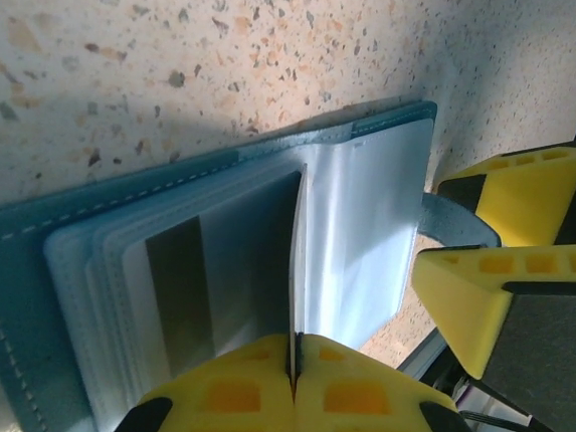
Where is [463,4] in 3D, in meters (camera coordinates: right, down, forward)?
(0.073, -0.087, 0.159)

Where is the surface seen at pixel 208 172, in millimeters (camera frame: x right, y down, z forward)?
(-19, -10, 93)

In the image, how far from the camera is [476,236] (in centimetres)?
15.4

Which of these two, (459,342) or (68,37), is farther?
(459,342)

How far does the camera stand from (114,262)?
0.080 m

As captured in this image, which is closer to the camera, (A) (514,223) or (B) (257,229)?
(B) (257,229)

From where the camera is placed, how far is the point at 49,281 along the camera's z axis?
0.075 meters

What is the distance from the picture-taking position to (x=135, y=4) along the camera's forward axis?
70 mm

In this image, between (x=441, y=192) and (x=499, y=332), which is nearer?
(x=499, y=332)

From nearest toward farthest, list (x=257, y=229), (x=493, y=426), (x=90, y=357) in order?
(x=90, y=357), (x=257, y=229), (x=493, y=426)

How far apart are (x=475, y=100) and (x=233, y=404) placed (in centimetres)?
19.6

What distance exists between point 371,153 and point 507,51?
5.44 inches

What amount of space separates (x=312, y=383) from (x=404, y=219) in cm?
11.6

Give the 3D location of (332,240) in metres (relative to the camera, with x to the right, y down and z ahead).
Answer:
(0.015, 0.008, 0.134)

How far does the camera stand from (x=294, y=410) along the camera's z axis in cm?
6.0

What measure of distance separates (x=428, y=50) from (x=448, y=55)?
0.020m

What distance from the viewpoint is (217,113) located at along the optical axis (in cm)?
9.0

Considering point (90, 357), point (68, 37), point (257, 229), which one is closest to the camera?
point (68, 37)

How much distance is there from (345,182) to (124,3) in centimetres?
8.2

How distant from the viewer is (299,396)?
63 millimetres

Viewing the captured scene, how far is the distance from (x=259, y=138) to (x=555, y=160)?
0.143 meters

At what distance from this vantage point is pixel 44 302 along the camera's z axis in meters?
0.075

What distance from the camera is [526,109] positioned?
0.914 ft
